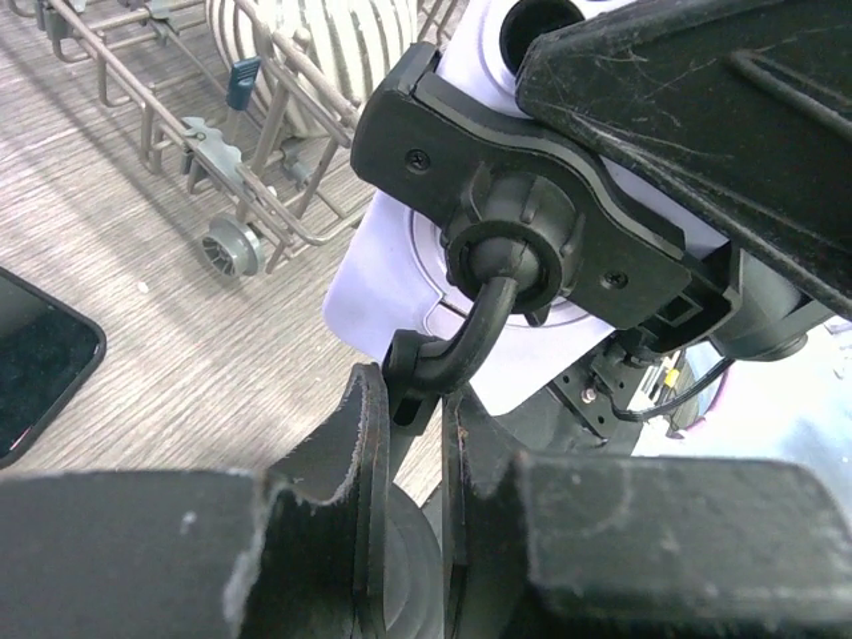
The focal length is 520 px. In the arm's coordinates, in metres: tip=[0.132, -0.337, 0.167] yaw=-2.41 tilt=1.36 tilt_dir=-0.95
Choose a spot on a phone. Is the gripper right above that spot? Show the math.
Phone: pixel (51, 346)
Where the gripper would land: (415, 386)
Offset right in the image ≈ -0.110 m
Offset up in the image ≈ 0.044 m
Image right, in the arm's axes = (cos(yaw), sin(yaw)) = (cos(-2.41), sin(-2.41)) = (-0.744, -0.668)
Image up, in the arm's axes = (-sin(yaw), cos(yaw)) = (0.668, -0.744)
Move = offset right * image right + offset up * image up = -0.110 * (-0.744, -0.668) + 0.044 * (0.668, -0.744) = (0.111, 0.041) m
New position = tip + move = (0.132, -0.337) + (0.111, 0.041) = (0.243, -0.296) m
Length of the move = sqrt(0.111^2 + 0.041^2) = 0.118 m
Lined up (within 0.02 m)? 0.118 >= 0.02, so no
